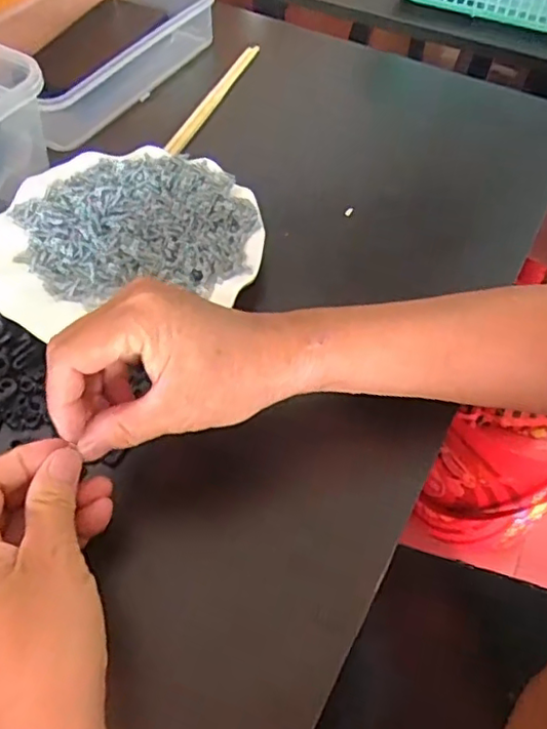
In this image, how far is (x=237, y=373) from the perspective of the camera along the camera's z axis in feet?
0.984

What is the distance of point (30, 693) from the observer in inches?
9.38

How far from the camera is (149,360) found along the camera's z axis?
0.293 m

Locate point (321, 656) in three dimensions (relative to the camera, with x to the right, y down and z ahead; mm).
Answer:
(24, 141, 323)

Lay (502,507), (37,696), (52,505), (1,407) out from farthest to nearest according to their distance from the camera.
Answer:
(502,507) → (1,407) → (52,505) → (37,696)

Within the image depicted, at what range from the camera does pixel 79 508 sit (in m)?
0.312

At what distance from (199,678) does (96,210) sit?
0.300 m

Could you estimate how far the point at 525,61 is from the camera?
2.073ft

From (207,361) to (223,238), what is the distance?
0.518 ft

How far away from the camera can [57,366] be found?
0.283 meters

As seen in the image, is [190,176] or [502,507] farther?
[502,507]

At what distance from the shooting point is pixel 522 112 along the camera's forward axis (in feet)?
1.930

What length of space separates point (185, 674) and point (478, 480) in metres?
0.660

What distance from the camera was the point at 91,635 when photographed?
268 millimetres

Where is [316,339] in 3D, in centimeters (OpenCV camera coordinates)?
(2.1, -1.3, 31.3)

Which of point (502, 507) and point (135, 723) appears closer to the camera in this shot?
point (135, 723)

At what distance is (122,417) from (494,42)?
574 mm

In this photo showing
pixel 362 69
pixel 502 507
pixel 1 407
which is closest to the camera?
pixel 1 407

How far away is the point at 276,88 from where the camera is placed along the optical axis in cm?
70.7

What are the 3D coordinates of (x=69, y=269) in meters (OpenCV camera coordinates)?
(-0.139, -0.066, 0.430)

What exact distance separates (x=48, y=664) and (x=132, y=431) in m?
0.100

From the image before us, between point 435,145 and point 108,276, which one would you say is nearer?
point 108,276

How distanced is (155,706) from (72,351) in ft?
0.572
